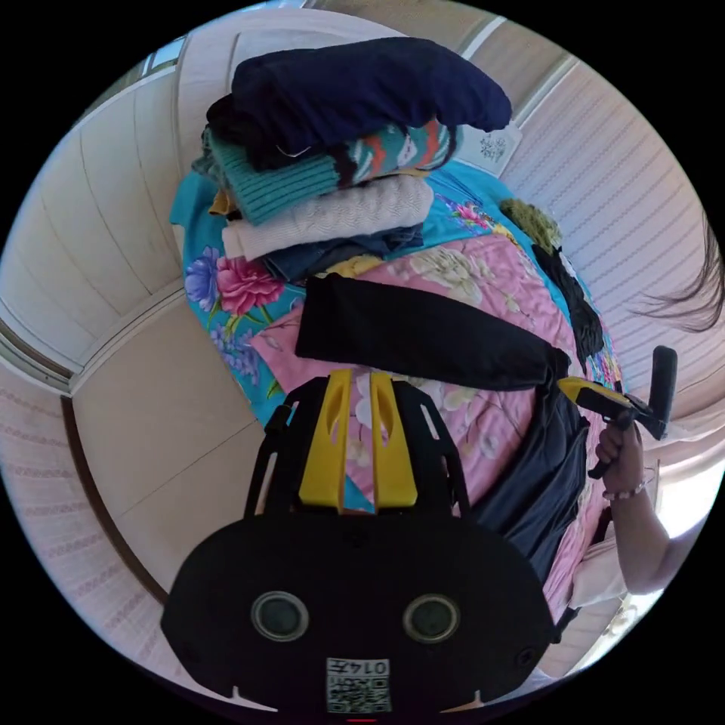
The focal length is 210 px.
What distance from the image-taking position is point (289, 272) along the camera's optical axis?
338 millimetres

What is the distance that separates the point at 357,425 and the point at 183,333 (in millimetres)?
1260

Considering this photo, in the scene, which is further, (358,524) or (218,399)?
(218,399)

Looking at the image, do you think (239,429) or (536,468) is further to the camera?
(239,429)

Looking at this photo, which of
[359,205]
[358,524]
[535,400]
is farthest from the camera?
[535,400]

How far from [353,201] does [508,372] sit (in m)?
0.472

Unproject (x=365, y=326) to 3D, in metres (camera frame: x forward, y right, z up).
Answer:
(0.356, 0.000, 0.074)

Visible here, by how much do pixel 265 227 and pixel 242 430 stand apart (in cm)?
94.9

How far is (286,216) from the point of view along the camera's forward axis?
0.907 feet

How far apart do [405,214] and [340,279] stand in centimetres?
19.1

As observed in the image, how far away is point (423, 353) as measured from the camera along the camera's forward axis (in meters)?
0.367

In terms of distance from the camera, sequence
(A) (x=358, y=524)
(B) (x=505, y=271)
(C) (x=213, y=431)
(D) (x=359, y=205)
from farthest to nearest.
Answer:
(C) (x=213, y=431) → (B) (x=505, y=271) → (D) (x=359, y=205) → (A) (x=358, y=524)

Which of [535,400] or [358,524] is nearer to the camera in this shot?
[358,524]

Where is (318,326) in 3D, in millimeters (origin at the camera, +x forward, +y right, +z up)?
(342, -79, 72)

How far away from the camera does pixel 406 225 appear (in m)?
0.393

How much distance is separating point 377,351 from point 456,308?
223 millimetres

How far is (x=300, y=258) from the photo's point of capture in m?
0.341

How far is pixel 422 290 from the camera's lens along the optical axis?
1.393 ft

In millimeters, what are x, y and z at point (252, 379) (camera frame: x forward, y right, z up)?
(356, -207, -17)

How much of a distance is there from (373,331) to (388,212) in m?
0.238

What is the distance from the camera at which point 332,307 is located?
0.354 m

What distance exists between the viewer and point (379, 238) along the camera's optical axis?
1.361ft

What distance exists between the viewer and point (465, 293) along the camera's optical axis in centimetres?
48.0
